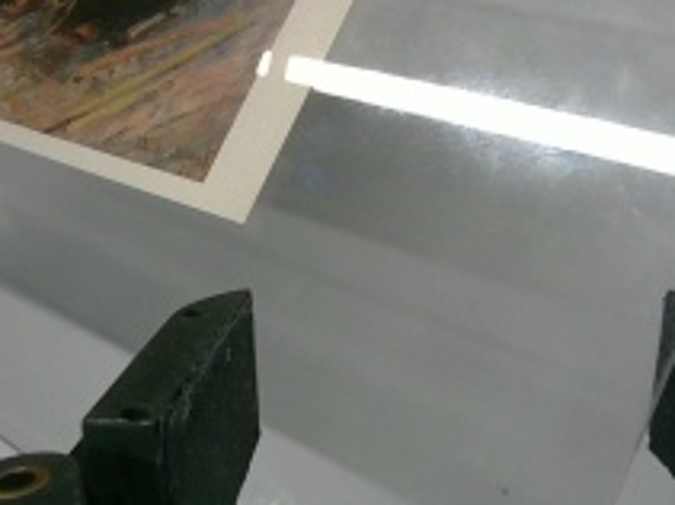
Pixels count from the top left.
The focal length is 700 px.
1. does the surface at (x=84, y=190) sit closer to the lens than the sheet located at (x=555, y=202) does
nope
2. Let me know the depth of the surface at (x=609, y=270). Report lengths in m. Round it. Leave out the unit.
0.18
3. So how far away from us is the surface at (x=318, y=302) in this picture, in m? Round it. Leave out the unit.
0.20
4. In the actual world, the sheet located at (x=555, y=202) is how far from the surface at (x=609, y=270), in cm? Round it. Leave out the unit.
3
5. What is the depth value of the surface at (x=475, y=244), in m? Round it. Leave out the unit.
0.20
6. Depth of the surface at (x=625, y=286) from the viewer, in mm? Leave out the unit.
178
